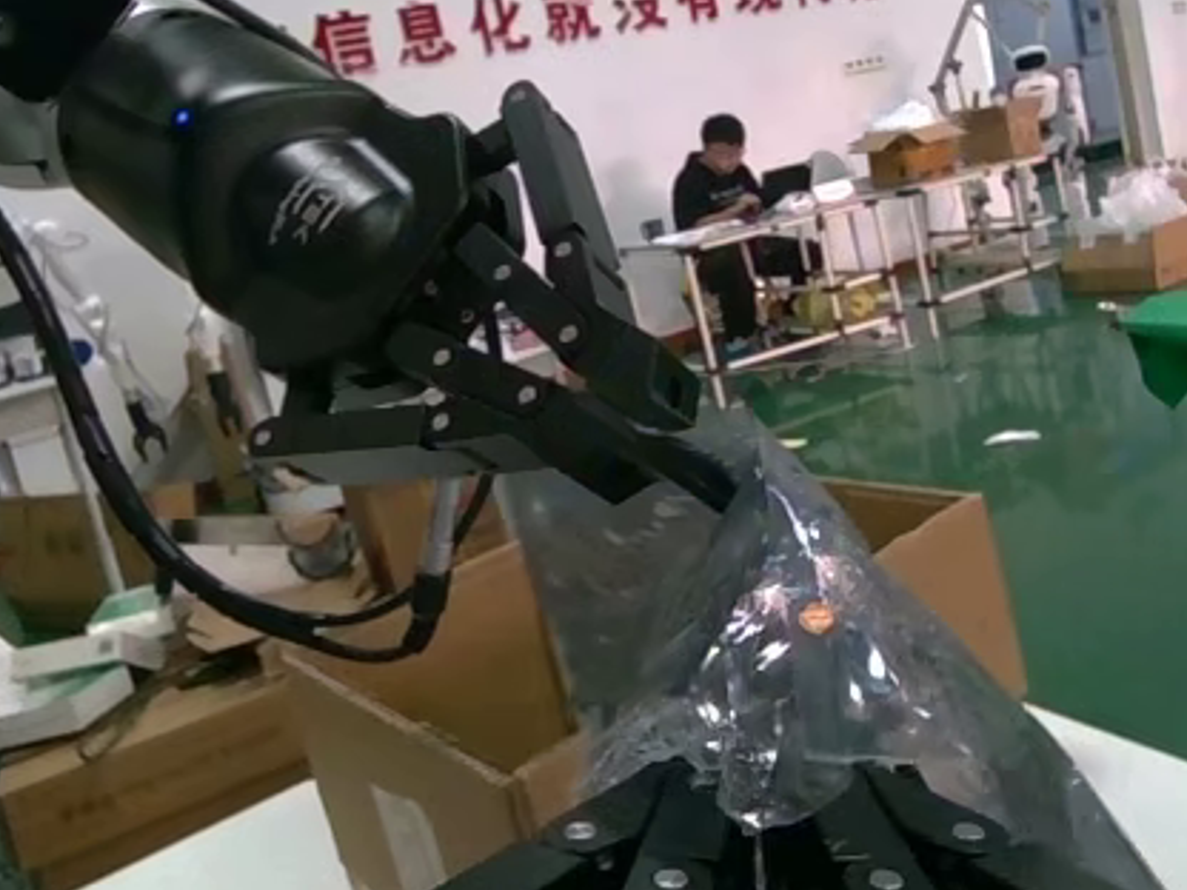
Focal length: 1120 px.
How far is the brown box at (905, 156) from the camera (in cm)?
486.2
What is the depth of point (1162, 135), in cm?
688.0
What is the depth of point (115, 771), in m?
1.705
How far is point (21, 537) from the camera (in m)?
3.225
